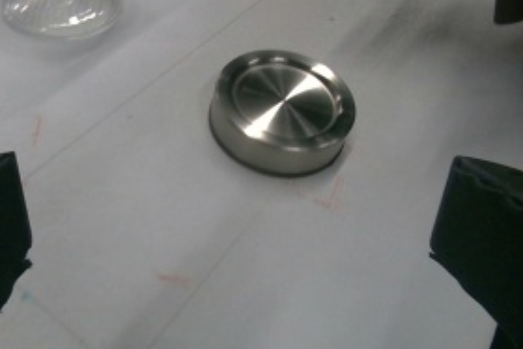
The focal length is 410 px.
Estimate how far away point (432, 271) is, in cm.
18.0
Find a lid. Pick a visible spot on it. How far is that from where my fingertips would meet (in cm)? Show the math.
Where the fingertips would meet: at (223, 187), depth ≈ 10.8 cm
Lid: at (282, 111), depth ≈ 19.9 cm
Forward = object depth − fingertip depth = 19.9 − 10.8 = 9.1 cm
Right of the fingertips ≈ 3.3 cm
Down from the fingertips ≈ -4.2 cm
Distance = √(forward² + right² + down²) = √(9.1² + 3.3² + (-4.2)²) = 10.6 cm
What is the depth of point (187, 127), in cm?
21.0
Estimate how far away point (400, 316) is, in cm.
16.7
